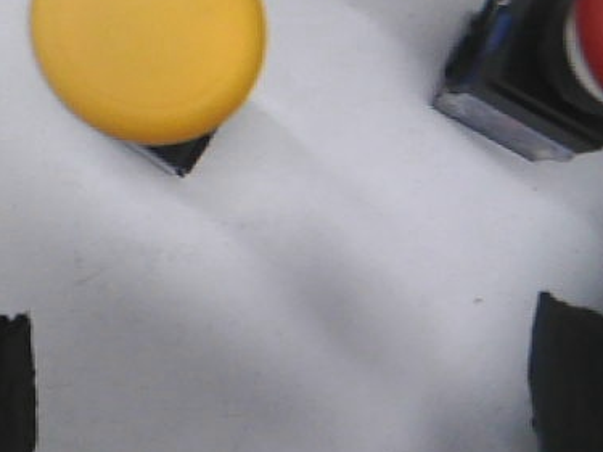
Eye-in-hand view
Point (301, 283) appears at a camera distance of 0.204 m.
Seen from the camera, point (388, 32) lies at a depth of 0.209 m.
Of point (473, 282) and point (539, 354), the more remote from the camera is point (473, 282).
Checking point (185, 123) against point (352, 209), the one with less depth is point (185, 123).
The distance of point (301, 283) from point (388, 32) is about 0.071 m.
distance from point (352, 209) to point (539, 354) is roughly 0.093 m
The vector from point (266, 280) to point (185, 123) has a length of 0.083 m.
